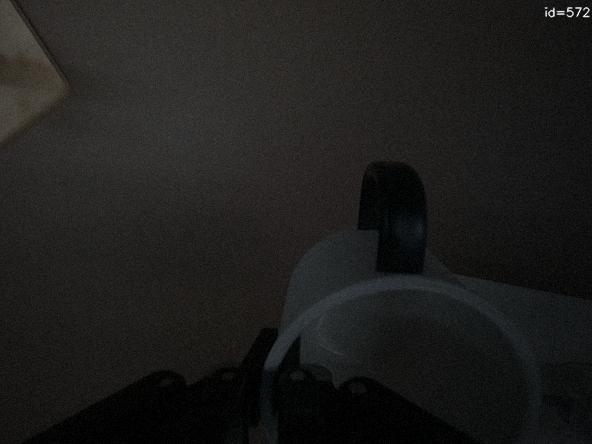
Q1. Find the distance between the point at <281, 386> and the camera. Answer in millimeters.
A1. The camera sees the point at <281, 386> at a depth of 114 millimetres.

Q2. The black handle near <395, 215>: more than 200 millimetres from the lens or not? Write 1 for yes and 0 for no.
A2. 0

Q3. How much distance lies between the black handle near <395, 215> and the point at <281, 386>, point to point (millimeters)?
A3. The straight-line distance between the black handle near <395, 215> and the point at <281, 386> is 66 millimetres.

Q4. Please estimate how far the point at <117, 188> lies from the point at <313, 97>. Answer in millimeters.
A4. The distance separating the point at <117, 188> and the point at <313, 97> is roughly 284 millimetres.

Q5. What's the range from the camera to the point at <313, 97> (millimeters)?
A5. Relative to the camera, the point at <313, 97> sits at a depth of 434 millimetres.

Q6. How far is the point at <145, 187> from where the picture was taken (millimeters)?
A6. Relative to the camera, the point at <145, 187> sits at a depth of 473 millimetres.

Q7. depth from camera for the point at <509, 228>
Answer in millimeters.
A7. The point at <509, 228> has a depth from the camera of 430 millimetres.

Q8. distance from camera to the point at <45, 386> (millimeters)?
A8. From the lens, the point at <45, 386> is about 530 millimetres away.

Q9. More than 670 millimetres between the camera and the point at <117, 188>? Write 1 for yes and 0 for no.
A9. 0

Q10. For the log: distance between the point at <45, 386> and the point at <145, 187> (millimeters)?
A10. As the crow flies, the point at <45, 386> to the point at <145, 187> is 344 millimetres.

